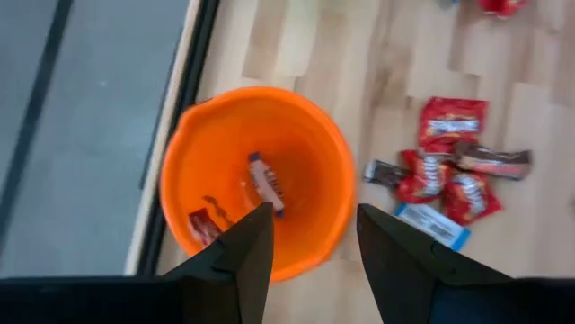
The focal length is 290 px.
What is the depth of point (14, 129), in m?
1.326
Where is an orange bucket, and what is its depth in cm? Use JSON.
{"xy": [264, 121], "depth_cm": 30.0}
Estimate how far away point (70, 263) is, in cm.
126.1
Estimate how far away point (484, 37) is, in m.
0.377
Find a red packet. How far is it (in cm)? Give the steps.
Pixel: (452, 116)
Edges: (421, 124), (483, 128)
Apparent size = √((483 − 421)² + (128 − 124)²) = 62 px
Physical size ≈ 7.6 cm
Depth = focal length × physical size ÷ apparent size = 290 × 7.6 ÷ 62 = 35.5 cm
